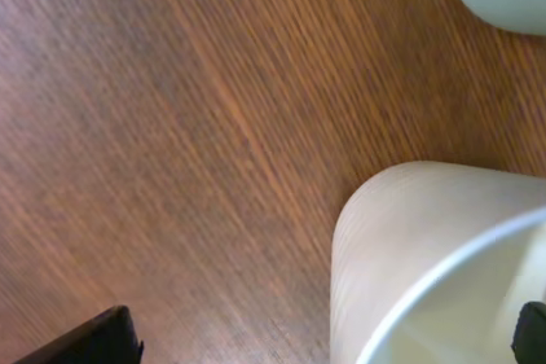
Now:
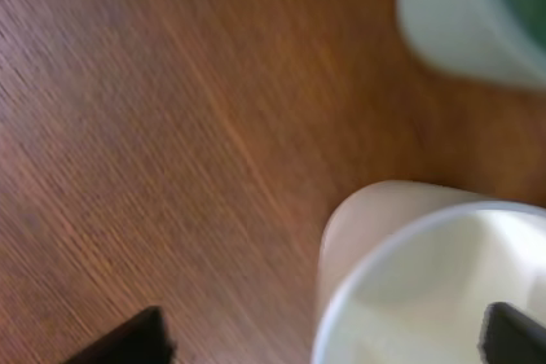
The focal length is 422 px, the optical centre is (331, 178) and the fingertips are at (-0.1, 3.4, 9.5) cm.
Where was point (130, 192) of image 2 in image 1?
[96, 167]
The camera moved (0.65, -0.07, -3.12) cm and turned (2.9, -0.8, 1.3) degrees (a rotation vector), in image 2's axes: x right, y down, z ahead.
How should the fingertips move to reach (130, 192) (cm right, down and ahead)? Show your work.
Same point in image 1: (96, 167)
Lens distortion: small
Corrected for the turn = (96, 167) rotated by (-2.9, 0.8, -1.3) degrees = (104, 194)
Parallax in x = 104 - 130 = -26 px
Pixels from centre = 104 - 331 = -227 px
Depth = (focal length * move right - pixels from centre * move ahead) / parallax = (422 * 0.65 - (-227) * (-3.12)) / (-26) = (274.3 - 708.24) / (-26) = -433.94 / (-26) = 16.7 cm
Right of the camera ≈ -8.1 cm
Down from the camera ≈ 0.6 cm
From the fingertips = (right, down, depth) - fingertips = (-8.1, 0.6, 16.7) - (-0.1, 3.4, 9.5) = (-8.0, -2.8, 7.2) cm
Would closing now pinch that exact spot? no
